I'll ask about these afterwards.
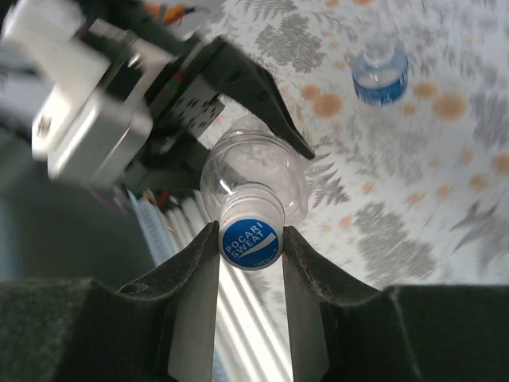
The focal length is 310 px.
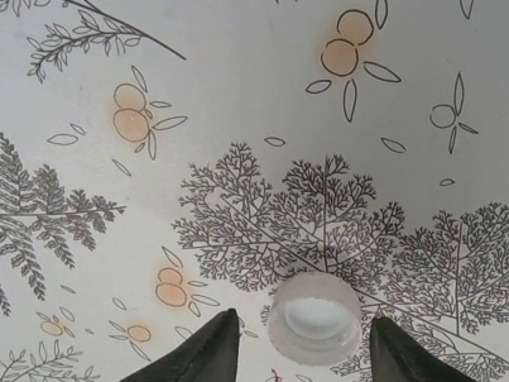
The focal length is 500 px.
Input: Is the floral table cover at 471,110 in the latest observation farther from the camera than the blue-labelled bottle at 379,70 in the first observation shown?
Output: No
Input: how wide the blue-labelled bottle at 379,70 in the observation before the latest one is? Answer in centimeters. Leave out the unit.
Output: 6.3
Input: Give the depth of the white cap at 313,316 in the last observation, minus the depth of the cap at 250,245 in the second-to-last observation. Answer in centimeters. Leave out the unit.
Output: 5.3
